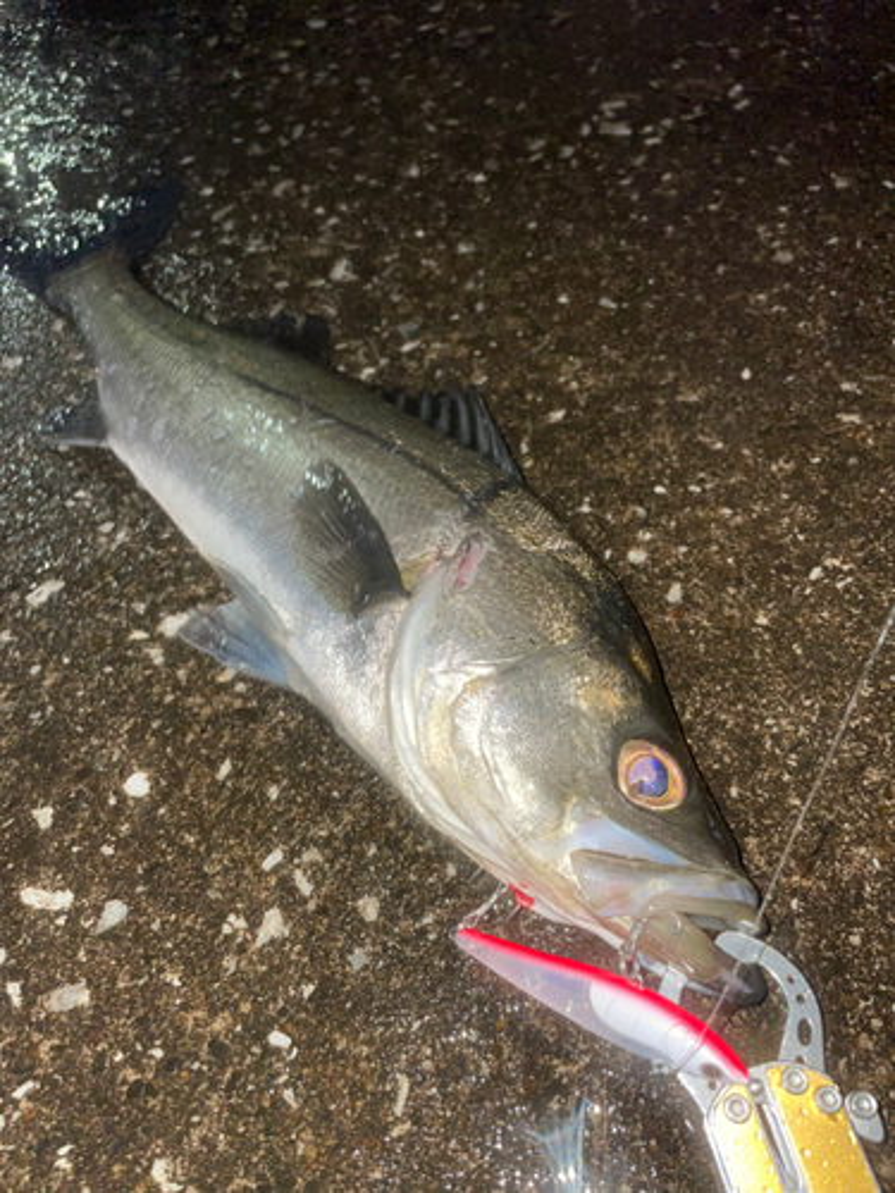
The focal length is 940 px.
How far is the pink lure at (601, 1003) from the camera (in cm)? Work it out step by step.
Opposite edges: (457, 930), (748, 1075)
Physical span ≈ 12.0 cm
Span in pixels = √((748 - 457)² + (1075 - 930)²) = 325 px
Depth = focal length × physical span / span in pixels = 940 × 12.0 / 325 = 34.7 cm
